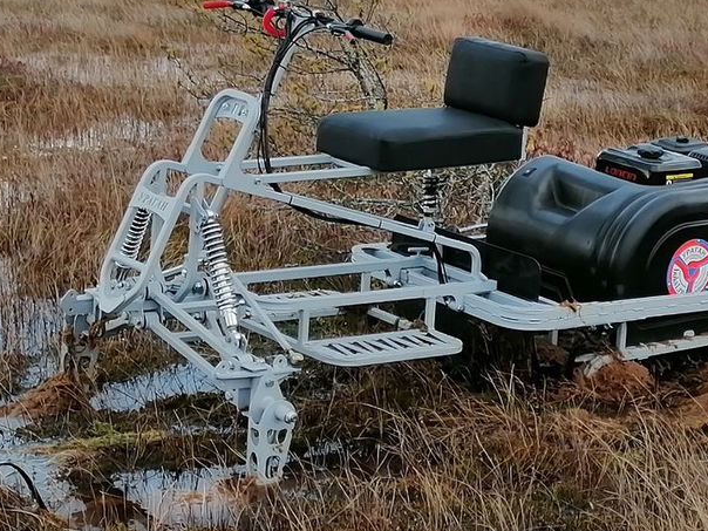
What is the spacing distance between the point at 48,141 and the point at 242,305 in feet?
18.3

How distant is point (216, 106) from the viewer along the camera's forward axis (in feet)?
17.3

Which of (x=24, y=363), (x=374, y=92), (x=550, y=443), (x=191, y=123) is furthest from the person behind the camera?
(x=191, y=123)

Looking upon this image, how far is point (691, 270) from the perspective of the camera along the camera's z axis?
5.55 meters

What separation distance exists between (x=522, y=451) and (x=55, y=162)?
5.08 metres

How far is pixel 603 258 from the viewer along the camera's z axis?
543 centimetres

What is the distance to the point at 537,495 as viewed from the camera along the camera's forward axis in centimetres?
465

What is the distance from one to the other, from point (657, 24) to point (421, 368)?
10.8 meters

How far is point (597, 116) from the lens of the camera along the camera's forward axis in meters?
10.9

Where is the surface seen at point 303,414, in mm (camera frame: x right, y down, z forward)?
(-191, 562, 5417)

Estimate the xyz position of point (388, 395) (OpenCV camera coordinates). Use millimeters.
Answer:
(135, 506, 5567)

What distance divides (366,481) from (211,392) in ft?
3.93

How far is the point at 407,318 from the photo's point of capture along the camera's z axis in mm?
6137

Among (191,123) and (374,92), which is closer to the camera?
(374,92)

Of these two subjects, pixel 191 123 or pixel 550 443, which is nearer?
pixel 550 443

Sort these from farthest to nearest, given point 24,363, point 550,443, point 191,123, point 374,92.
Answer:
1. point 191,123
2. point 374,92
3. point 24,363
4. point 550,443

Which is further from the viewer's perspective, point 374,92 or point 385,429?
point 374,92

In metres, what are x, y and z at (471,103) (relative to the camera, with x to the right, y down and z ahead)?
(0.46, -0.64, 5.59)

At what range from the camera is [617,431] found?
5018 millimetres

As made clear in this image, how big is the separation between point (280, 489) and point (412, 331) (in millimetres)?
1020

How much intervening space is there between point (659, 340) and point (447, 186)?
2.15 metres

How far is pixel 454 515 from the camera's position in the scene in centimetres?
440

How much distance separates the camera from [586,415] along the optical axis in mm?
5170
